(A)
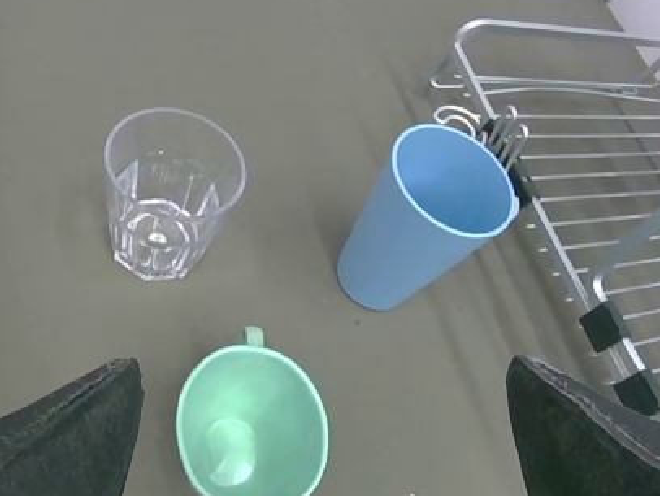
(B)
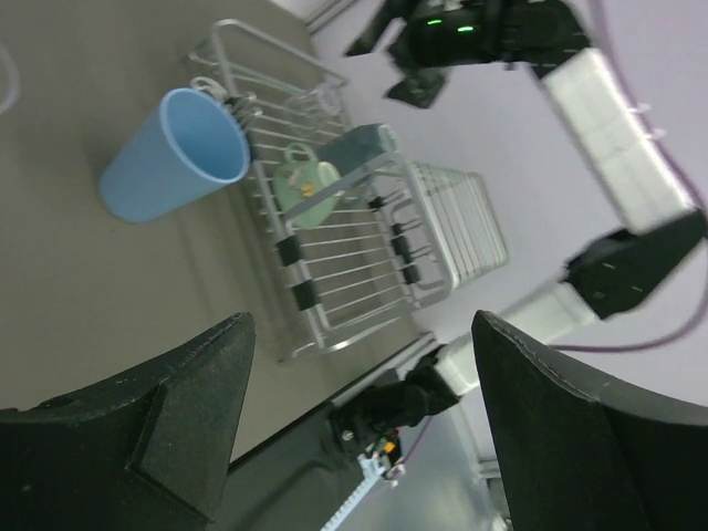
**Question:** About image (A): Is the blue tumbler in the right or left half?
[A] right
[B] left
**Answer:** A

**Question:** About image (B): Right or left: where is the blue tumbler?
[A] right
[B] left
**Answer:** B

